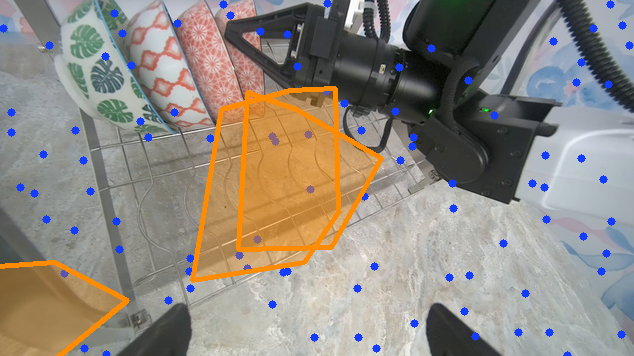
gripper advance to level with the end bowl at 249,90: 0.199 metres
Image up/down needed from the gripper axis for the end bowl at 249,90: Up
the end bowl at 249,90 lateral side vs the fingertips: Left
